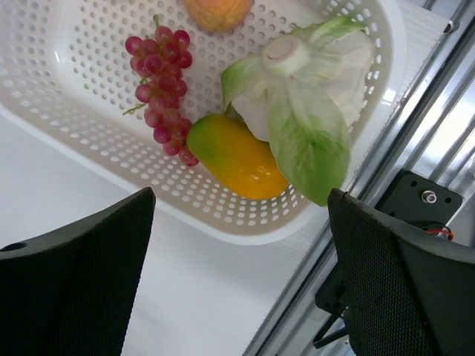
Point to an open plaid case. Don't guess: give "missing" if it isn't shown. missing
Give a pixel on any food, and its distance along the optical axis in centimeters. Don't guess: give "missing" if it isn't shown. (x=234, y=159), 27.4cm
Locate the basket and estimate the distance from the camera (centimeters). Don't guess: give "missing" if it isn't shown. (x=66, y=97), 32.6cm
